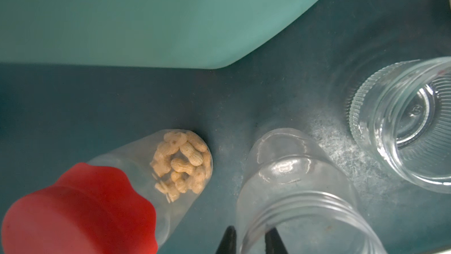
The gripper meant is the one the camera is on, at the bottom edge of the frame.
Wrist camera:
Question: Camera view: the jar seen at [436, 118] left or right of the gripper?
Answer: Right, judging by the image.

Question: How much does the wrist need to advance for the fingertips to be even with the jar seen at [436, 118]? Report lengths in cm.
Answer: It's 8.8 centimetres.

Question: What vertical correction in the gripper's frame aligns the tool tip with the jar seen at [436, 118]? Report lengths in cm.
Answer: Move 2.3 centimetres up.

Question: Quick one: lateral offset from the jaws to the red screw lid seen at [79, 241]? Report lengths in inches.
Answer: Just about 3.0 inches left.

